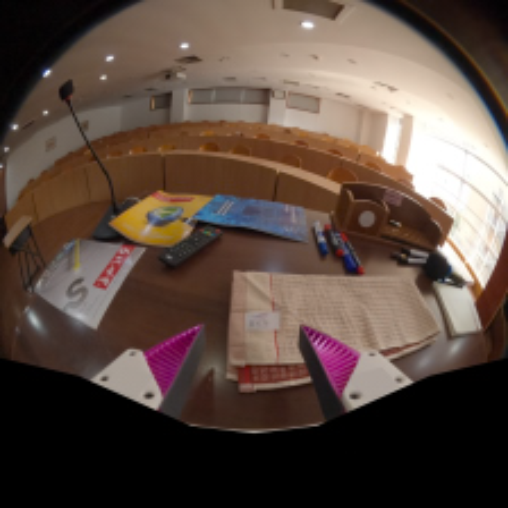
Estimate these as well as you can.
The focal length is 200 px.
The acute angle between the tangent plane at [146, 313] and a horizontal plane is 0 degrees.
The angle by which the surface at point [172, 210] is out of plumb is 89 degrees.
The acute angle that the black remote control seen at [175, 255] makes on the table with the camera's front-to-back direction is 25 degrees.
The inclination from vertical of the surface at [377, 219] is 5 degrees.
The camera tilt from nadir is 53 degrees.
